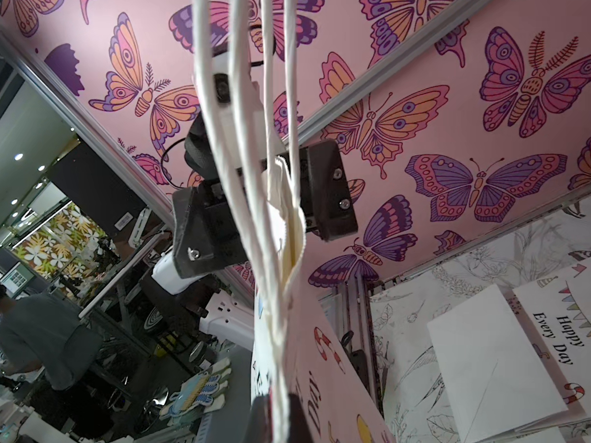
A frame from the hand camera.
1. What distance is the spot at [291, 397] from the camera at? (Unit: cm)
Roughly 7.9 centimetres from the viewpoint.
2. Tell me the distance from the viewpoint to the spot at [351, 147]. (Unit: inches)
About 27.7 inches.
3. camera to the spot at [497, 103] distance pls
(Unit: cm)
Somewhere near 64.3 centimetres.
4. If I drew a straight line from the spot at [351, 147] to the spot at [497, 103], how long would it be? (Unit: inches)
Looks like 10.7 inches.
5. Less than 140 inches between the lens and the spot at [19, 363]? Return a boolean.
True
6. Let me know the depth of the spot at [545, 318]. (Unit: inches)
It's 20.6 inches away.
